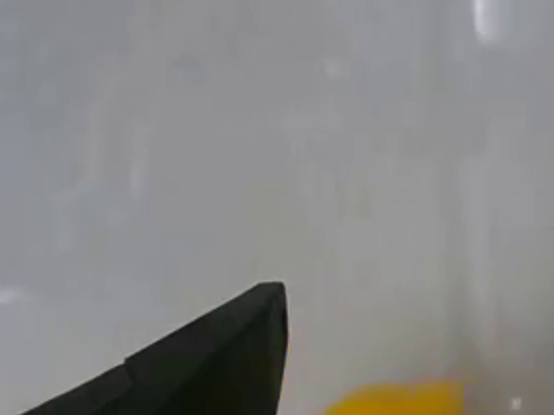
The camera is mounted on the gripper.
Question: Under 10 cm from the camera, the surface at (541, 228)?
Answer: no

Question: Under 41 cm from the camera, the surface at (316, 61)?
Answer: yes

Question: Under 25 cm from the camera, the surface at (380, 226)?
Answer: yes

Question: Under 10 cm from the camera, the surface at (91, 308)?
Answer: no

